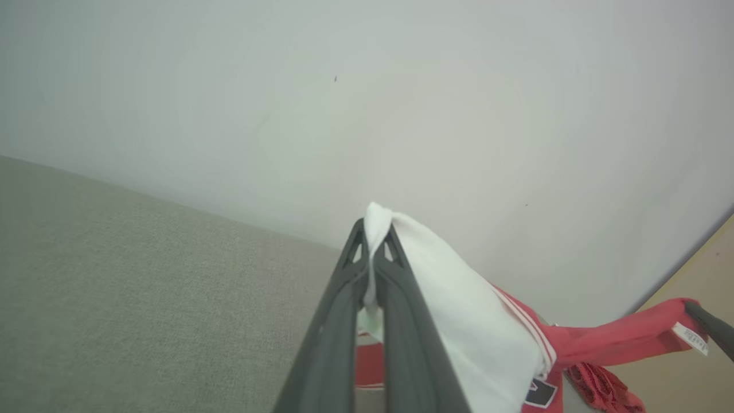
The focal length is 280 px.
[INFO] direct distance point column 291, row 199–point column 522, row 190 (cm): 58
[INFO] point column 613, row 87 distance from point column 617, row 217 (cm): 41
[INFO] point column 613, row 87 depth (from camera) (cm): 61
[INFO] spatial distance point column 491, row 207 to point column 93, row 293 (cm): 75
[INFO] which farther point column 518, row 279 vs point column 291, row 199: point column 518, row 279
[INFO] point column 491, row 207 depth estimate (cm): 72
